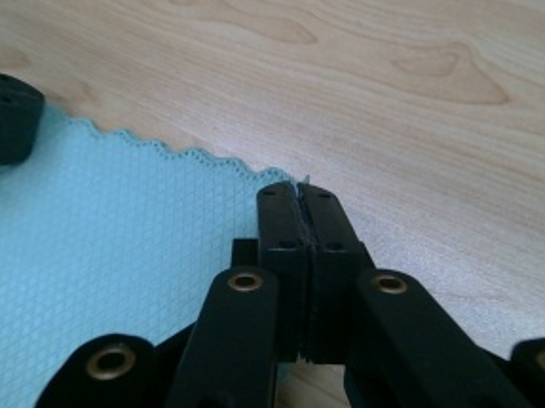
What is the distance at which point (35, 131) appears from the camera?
130 mm

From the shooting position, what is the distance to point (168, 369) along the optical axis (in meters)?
0.061

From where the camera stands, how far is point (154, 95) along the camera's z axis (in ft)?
0.480

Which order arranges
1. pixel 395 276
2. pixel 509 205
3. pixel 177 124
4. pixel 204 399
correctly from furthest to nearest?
pixel 177 124, pixel 509 205, pixel 395 276, pixel 204 399

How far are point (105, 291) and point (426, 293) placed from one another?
0.292 ft

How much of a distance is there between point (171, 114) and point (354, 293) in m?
0.098

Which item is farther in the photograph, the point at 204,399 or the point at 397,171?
the point at 397,171

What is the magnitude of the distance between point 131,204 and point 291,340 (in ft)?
0.242

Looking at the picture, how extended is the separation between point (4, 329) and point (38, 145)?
0.200 ft

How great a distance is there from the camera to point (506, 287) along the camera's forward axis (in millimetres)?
110

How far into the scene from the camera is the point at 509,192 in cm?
12.1

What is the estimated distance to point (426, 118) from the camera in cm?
13.3

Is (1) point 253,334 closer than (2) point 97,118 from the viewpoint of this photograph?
Yes

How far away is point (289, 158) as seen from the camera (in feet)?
0.430

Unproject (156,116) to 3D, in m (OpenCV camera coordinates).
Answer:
(-0.040, -0.030, 0.142)

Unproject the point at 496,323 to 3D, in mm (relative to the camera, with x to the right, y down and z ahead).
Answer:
(57, 31, 106)

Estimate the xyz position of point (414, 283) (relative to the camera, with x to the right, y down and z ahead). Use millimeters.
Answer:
(24, 14, 71)

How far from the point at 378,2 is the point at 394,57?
27mm

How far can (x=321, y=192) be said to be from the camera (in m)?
0.099

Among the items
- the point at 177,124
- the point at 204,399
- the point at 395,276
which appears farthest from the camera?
the point at 177,124

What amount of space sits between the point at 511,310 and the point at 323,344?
0.196 ft

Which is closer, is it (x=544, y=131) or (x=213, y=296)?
(x=213, y=296)

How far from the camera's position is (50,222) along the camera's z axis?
0.420 ft
